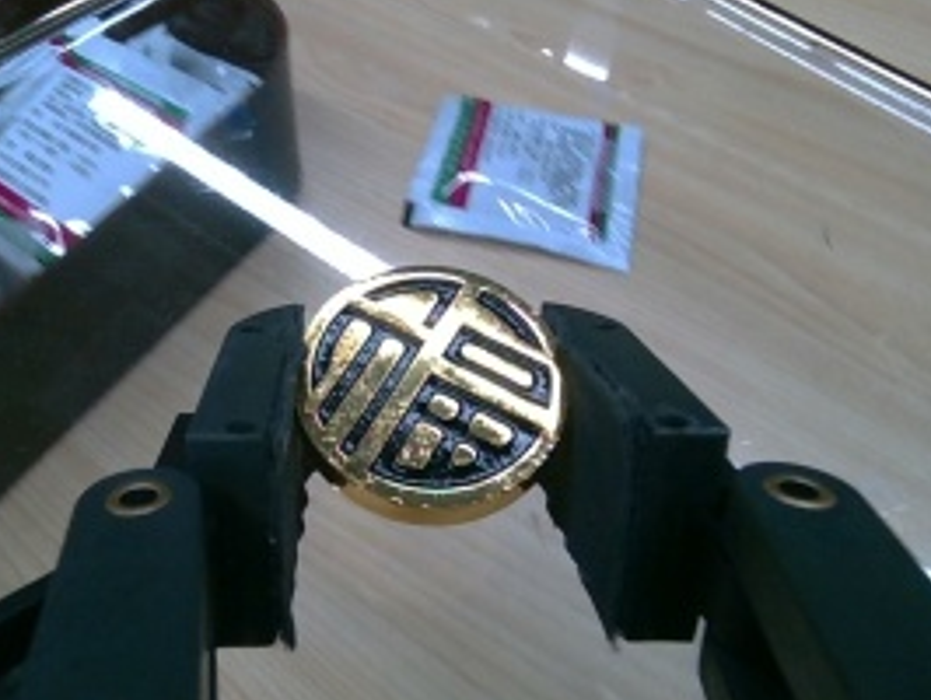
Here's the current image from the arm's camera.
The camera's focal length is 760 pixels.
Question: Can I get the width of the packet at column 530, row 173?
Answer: 8.2 cm

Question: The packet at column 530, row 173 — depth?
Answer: 29.1 cm

